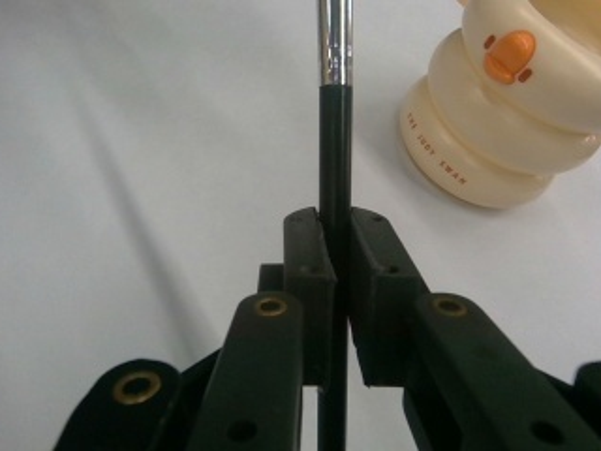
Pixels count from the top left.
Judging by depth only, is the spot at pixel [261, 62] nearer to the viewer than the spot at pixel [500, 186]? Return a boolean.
False

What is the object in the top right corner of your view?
A cream container with a bird face

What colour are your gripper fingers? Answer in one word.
Black

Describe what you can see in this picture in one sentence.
My black gripper is holding a thin dark handle with a shiny metal section above a white surface, with a cream, rounded, tiered container with an orange beak on it nearby.

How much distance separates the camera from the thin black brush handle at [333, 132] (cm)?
9.5

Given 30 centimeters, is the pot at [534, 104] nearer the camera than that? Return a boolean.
True

